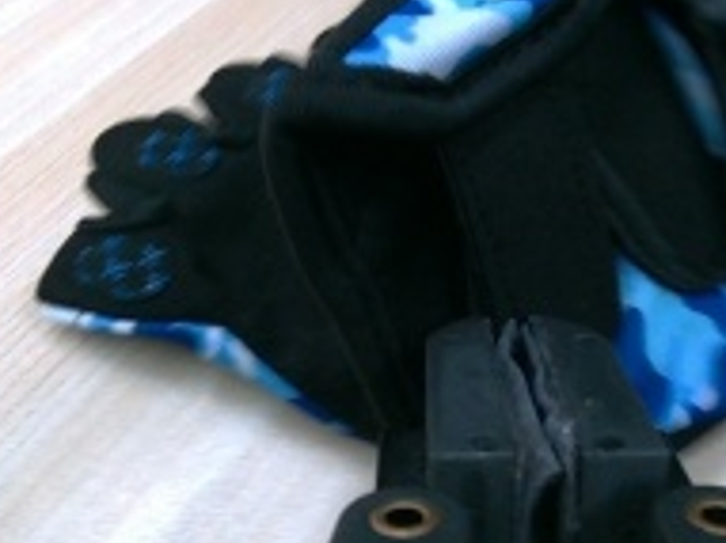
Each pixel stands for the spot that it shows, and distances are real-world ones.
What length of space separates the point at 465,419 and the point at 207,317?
76 millimetres

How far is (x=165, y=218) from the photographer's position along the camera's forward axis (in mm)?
156

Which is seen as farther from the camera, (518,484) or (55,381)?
(55,381)

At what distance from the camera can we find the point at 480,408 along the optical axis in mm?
82

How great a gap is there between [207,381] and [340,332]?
48mm

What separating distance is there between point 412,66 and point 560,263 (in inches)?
1.19

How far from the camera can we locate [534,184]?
100mm

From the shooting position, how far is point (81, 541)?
0.135 metres

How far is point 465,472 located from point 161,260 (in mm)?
93

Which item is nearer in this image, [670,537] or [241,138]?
[670,537]

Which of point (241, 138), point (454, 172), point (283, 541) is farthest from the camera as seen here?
point (241, 138)

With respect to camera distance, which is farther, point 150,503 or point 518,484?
point 150,503

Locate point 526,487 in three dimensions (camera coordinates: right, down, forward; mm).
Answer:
(15, 20, 76)

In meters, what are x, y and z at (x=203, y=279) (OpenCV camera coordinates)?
(-0.028, 0.002, 0.149)

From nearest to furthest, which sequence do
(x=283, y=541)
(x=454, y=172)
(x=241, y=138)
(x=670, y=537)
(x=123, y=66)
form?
(x=670, y=537) < (x=454, y=172) < (x=283, y=541) < (x=241, y=138) < (x=123, y=66)

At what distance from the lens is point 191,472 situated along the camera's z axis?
14.1 cm

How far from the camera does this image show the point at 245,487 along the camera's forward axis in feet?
0.457

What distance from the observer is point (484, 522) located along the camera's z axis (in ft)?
0.241

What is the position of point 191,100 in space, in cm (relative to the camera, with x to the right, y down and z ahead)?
(-3.6, -3.7, 18.7)

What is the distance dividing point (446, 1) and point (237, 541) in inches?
3.48

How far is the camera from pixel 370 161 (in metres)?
0.103

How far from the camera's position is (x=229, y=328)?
14.5 cm

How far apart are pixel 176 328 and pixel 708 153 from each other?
95 millimetres
